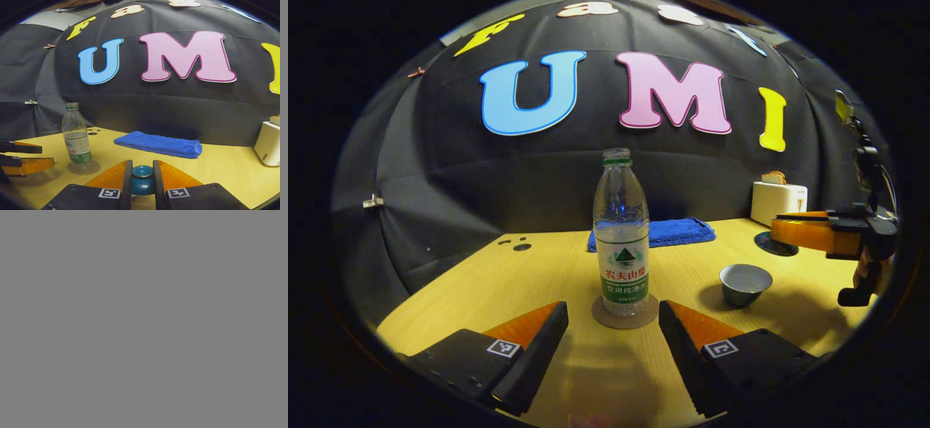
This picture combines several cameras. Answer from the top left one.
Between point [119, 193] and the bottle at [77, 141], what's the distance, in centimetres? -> 23.2 centimetres
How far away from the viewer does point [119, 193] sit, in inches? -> 2.4 inches
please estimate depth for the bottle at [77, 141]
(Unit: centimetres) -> 25.1 centimetres
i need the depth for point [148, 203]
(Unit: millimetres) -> 164 millimetres
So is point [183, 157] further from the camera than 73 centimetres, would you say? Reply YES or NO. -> NO
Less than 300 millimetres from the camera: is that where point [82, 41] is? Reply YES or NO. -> NO
